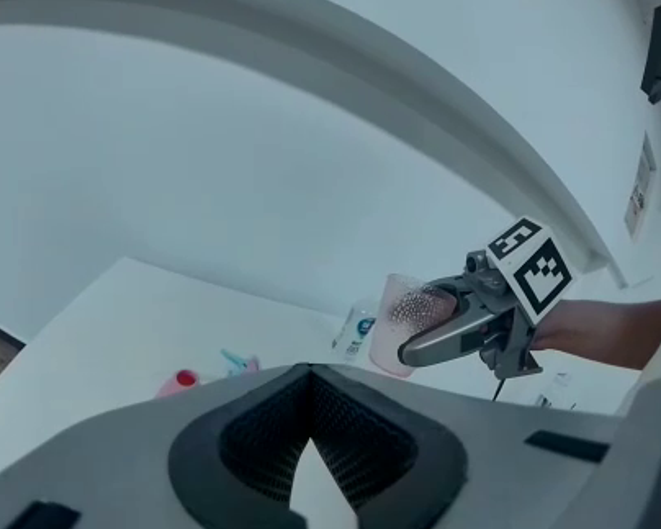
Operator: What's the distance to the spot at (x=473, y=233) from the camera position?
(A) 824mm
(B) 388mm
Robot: (A) 824mm
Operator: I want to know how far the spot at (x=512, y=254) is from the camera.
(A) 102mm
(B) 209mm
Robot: (B) 209mm
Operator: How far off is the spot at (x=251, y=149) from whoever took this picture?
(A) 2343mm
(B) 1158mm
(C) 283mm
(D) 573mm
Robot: (D) 573mm
